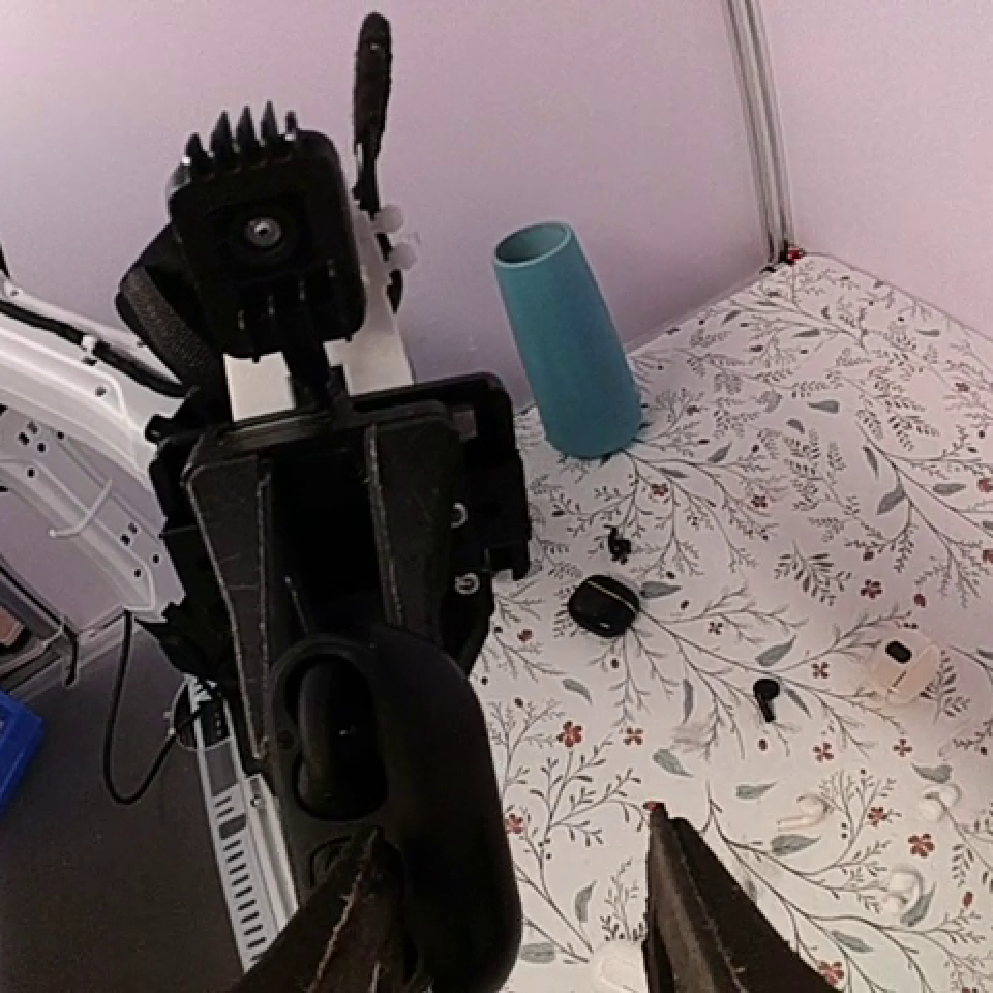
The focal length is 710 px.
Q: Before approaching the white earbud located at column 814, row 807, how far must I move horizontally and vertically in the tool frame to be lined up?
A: Right: 188 mm, then down: 254 mm
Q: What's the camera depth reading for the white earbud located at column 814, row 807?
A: Approx. 383 mm
